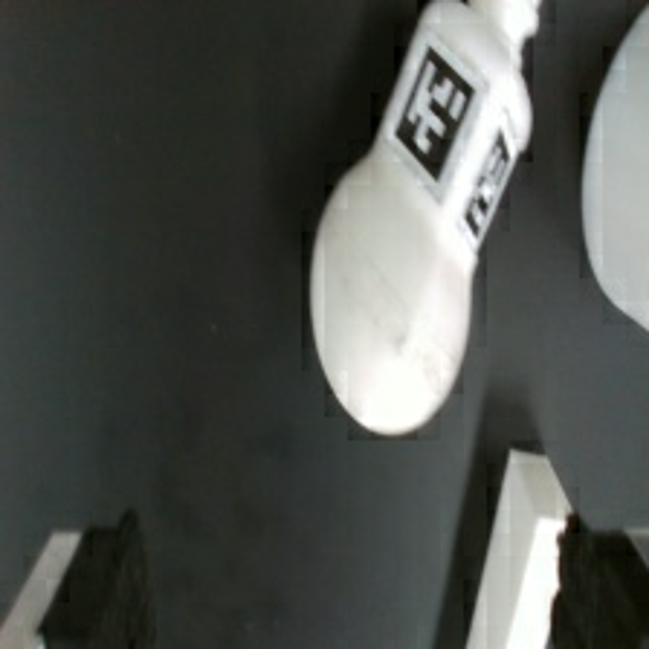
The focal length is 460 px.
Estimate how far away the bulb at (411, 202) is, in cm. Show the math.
Actual span ≈ 5.5 cm
Opposite edges: (341, 181), (488, 226)
Span in the image = √((488 − 341)² + (226 − 181)²) = 154 px
Distance from the camera = focal length × actual span / span in the image = 460 × 5.5 / 154 = 16.4 cm
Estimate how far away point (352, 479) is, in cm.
23.8
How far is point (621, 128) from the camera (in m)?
0.187
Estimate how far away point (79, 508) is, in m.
0.230
